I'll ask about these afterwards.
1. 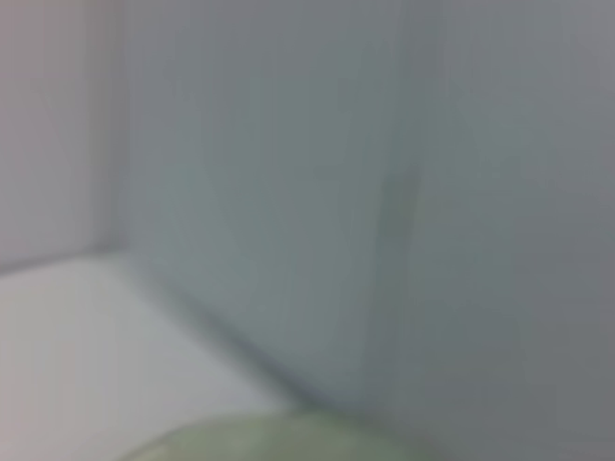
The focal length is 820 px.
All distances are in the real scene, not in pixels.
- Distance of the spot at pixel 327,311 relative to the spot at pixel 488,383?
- 168 mm
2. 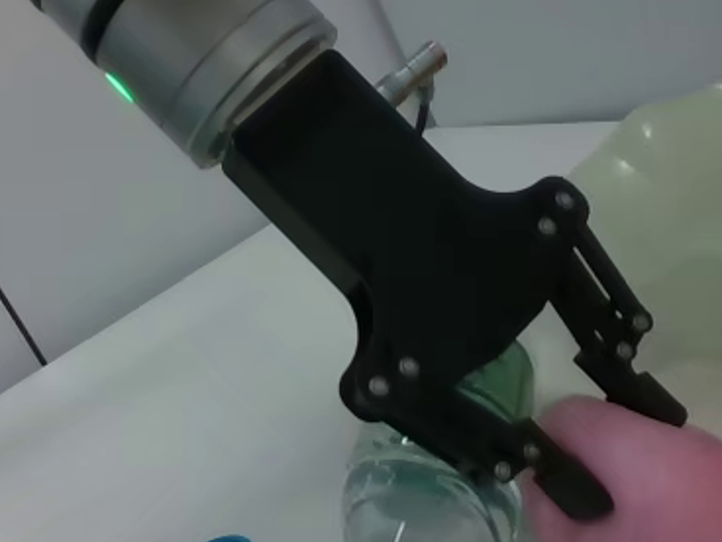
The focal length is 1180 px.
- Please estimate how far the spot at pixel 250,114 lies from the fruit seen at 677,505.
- 156 mm
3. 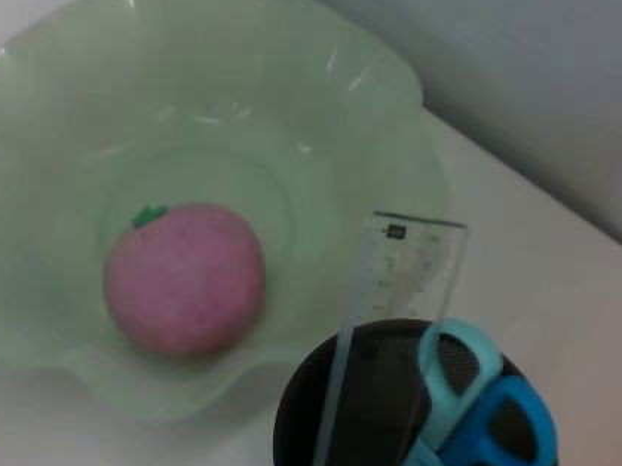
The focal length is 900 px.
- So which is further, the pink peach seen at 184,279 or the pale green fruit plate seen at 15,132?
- the pale green fruit plate
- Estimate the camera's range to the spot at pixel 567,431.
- 378 mm
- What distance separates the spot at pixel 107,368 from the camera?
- 342 mm
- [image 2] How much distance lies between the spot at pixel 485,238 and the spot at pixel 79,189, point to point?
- 594 mm
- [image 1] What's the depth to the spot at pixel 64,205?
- 846 mm
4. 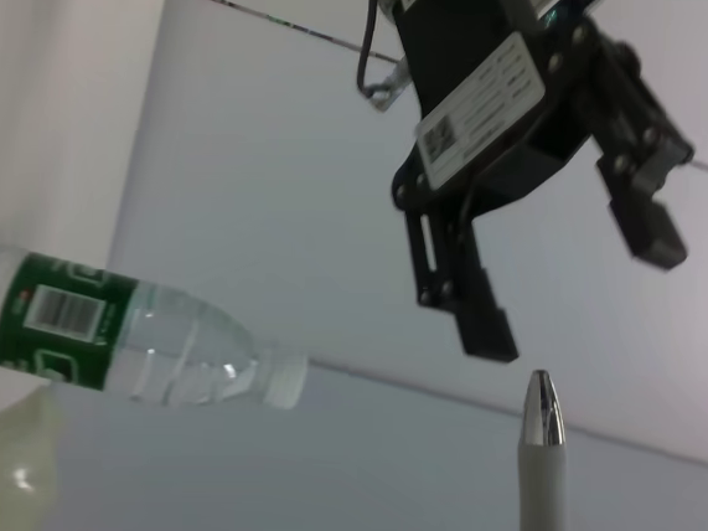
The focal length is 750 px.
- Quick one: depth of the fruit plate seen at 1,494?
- 434 mm
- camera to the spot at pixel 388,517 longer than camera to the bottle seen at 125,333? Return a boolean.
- true
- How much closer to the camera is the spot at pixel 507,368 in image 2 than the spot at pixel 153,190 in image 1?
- 440 mm
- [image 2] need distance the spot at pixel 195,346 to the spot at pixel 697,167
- 330 mm
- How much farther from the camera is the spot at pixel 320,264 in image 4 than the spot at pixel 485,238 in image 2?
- 533 mm
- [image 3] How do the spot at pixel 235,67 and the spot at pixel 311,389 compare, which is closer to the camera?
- the spot at pixel 311,389
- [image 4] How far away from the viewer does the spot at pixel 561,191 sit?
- 834 mm
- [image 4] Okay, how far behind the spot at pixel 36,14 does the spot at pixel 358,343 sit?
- 525 mm
